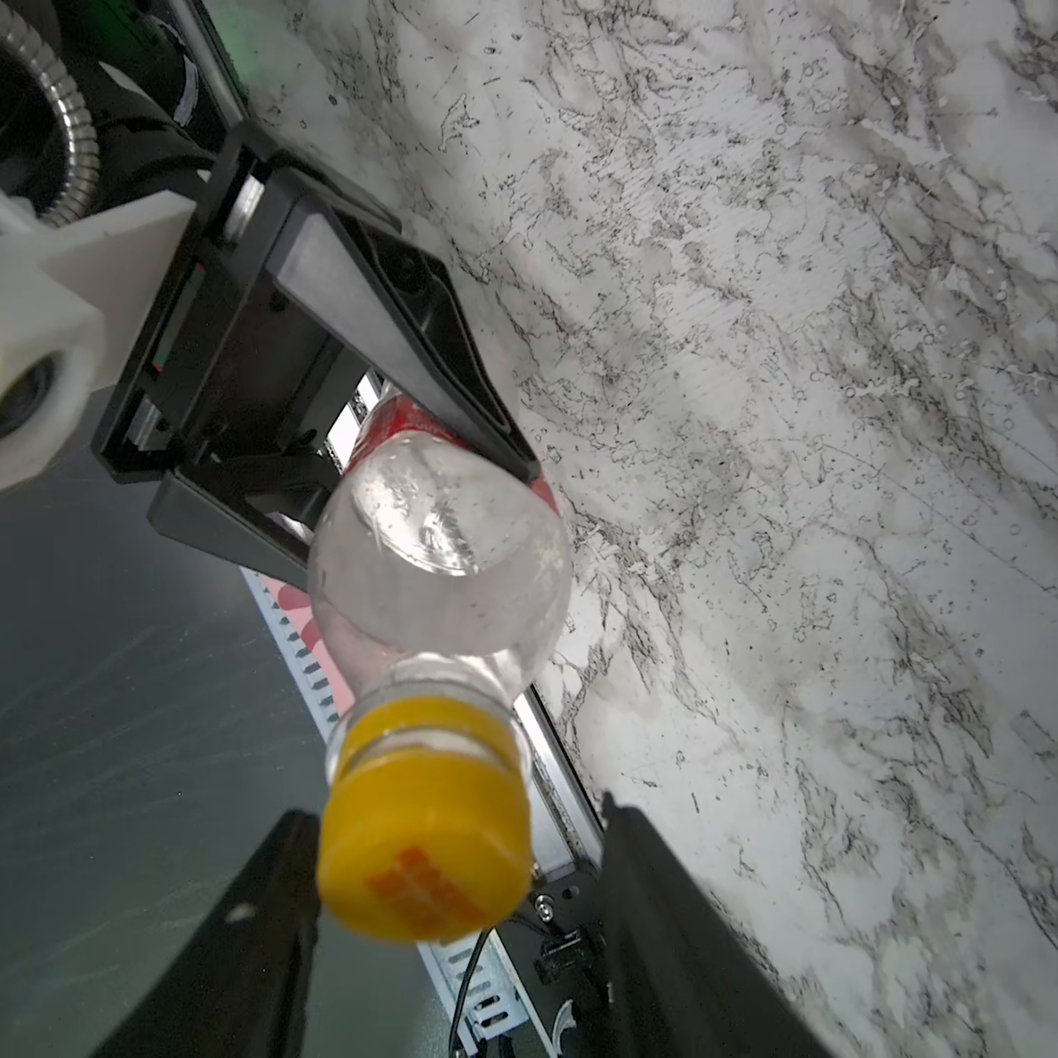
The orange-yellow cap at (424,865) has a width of 1.1 in.
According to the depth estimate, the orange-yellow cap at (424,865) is 3.0 in from the camera.
